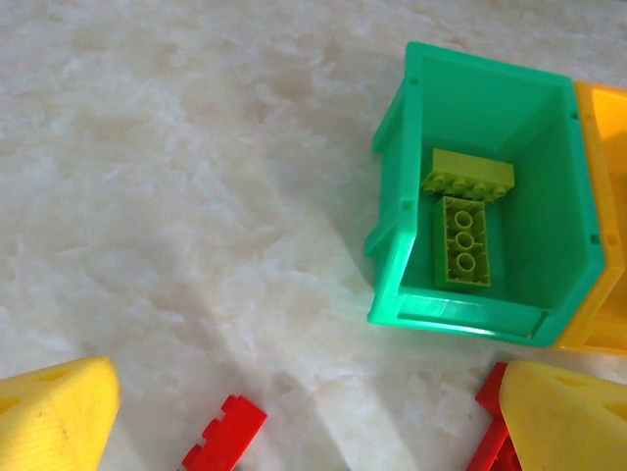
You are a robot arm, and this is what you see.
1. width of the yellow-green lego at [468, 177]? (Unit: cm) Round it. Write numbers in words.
Three centimetres.
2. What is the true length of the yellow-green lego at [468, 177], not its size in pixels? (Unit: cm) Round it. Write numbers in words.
Six centimetres.
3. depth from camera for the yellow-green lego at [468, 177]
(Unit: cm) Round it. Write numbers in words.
Twenty-eight centimetres.
